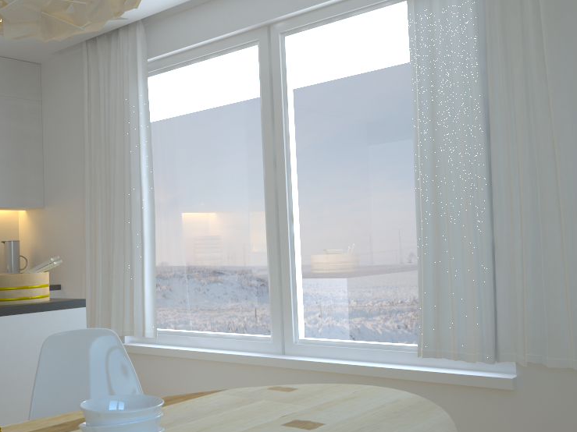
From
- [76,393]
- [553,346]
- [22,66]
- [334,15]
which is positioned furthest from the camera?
[22,66]

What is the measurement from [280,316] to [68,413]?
2.16 m

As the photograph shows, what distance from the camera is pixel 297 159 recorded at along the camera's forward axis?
394cm

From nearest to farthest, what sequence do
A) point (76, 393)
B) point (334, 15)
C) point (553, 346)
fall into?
point (76, 393), point (553, 346), point (334, 15)

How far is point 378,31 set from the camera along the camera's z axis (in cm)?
361

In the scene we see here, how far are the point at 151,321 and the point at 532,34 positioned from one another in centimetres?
286

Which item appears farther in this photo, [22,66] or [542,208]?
[22,66]

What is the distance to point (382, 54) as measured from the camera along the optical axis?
11.8ft

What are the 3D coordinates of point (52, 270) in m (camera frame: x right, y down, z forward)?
(-1.83, 0.43, 5.32)

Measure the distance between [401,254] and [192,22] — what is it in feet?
6.67

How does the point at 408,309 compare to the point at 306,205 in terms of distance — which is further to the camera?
the point at 306,205

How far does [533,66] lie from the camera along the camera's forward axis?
2949mm

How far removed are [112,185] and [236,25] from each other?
1.42 metres

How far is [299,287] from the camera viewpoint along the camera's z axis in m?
3.92

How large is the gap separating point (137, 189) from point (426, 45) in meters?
2.20

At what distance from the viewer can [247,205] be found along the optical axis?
417 cm

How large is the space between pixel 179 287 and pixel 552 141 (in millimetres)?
2570

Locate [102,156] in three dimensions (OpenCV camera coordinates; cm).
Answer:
(-130, -42, 481)

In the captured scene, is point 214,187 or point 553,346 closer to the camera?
point 553,346

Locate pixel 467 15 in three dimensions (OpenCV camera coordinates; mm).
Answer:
(806, -904, 3123)

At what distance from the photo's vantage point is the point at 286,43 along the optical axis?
399 centimetres

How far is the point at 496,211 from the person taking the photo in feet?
9.89

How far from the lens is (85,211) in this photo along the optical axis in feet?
16.1
